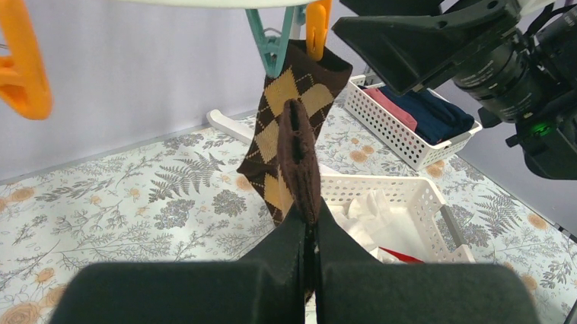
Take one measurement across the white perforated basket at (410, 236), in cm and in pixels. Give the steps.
True size ≈ 13.1 cm
Edge pixels: (396, 250), (399, 177)
Apparent size = √((399 − 396)² + (250 − 177)²) = 73 px
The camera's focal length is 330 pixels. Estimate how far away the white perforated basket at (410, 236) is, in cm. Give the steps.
Distance from the camera = focal length × true size ÷ apparent size = 330 × 13.1 ÷ 73 = 59.2 cm
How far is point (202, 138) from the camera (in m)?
0.696
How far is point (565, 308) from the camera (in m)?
0.561
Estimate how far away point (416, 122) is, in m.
0.732
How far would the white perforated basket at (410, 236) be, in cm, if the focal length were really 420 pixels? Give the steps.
Distance from the camera = focal length × true size ÷ apparent size = 420 × 13.1 ÷ 73 = 75.4 cm
